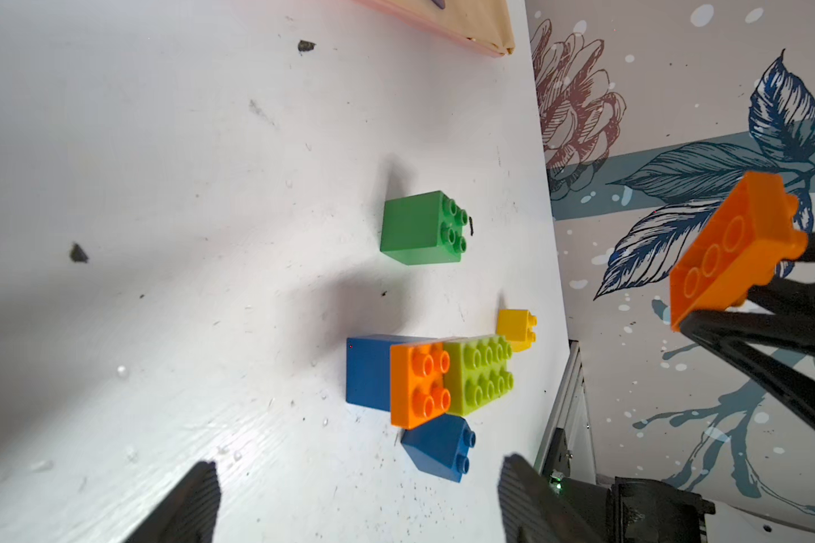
From the wrist camera's view, if the gripper slides right, is it moving toward or away from the orange brick seen at column 748, row 237? Format: JSON -> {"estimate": "toward"}
Does a rightward nudge carry the orange brick seen at column 748, row 237 toward the centre or away from the centre of the image? Format: JSON -> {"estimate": "away from the centre"}
Suppose you skip the orange brick seen at column 748, row 237 except when it is nearer the camera than the blue brick seen at column 438, row 442. Do you skip the orange brick seen at column 748, row 237? Format: JSON -> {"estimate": "no"}
If the orange brick seen at column 748, row 237 were perfectly sharp in this shot, would any blur on the blue brick seen at column 438, row 442 come from it being in front of the focus or behind the focus? Format: JSON -> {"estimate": "behind the focus"}
